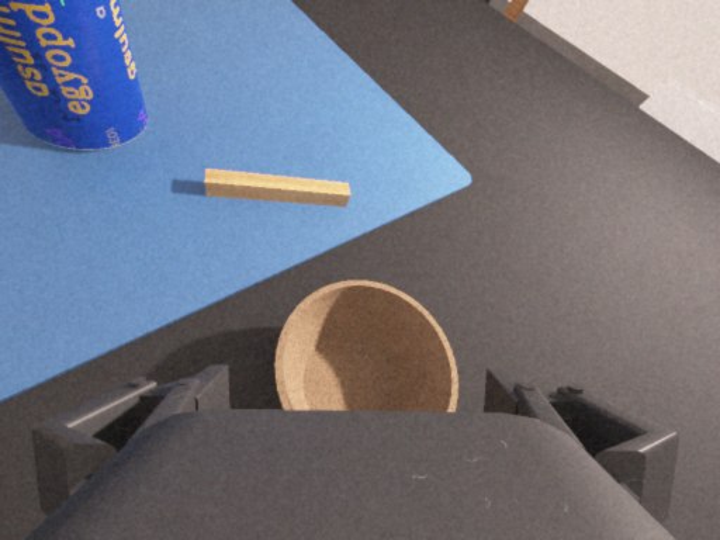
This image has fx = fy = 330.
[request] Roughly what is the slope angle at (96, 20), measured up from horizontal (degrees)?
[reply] around 90°
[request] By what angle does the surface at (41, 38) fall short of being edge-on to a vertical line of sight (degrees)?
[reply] around 0°
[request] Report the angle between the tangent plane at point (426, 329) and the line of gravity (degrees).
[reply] around 11°
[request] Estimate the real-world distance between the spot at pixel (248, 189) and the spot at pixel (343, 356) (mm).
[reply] around 136 mm
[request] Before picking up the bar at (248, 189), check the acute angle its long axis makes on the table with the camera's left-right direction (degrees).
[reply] around 10°
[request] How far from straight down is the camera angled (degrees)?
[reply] around 37°
